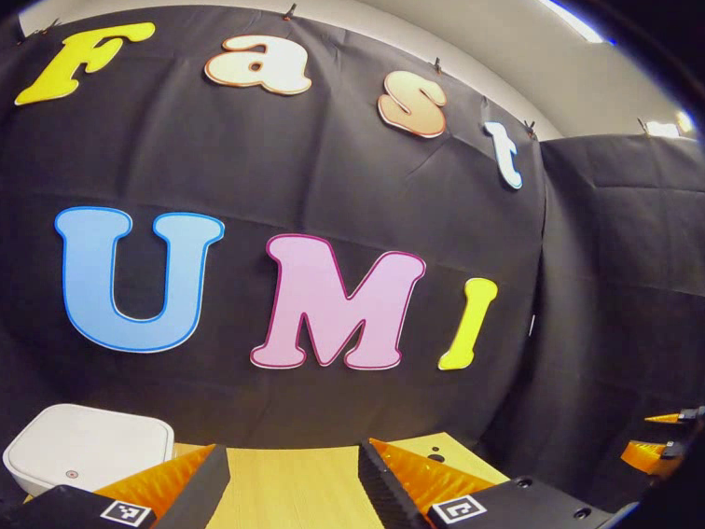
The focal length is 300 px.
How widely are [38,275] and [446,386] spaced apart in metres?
1.060

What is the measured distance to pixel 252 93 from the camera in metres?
0.496

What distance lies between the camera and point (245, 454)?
0.585m

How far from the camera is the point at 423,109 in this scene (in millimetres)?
672

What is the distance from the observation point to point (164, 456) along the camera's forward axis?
0.778 feet

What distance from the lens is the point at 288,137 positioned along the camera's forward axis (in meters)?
0.535

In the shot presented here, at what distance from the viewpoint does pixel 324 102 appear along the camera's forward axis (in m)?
0.560

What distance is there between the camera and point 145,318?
1.474 feet

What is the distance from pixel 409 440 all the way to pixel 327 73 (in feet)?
3.846

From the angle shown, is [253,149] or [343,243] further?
[343,243]

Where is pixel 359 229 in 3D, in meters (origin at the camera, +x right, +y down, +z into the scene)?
(0.016, -0.080, 0.608)

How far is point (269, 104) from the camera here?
0.514 meters

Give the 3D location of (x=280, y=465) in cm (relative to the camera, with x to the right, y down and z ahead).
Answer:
(-15.9, 57.6, 58.1)

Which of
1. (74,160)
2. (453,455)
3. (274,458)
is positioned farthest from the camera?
(453,455)

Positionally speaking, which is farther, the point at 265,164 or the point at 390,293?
the point at 390,293

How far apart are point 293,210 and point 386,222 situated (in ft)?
0.666

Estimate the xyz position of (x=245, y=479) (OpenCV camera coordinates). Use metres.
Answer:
(-0.223, 0.567, 0.492)

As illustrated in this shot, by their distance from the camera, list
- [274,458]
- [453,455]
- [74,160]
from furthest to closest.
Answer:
[453,455], [274,458], [74,160]

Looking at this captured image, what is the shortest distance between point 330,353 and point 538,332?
69.5 centimetres

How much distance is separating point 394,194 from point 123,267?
57.5cm

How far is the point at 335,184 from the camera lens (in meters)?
0.581

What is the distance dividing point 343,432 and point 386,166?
0.762 metres
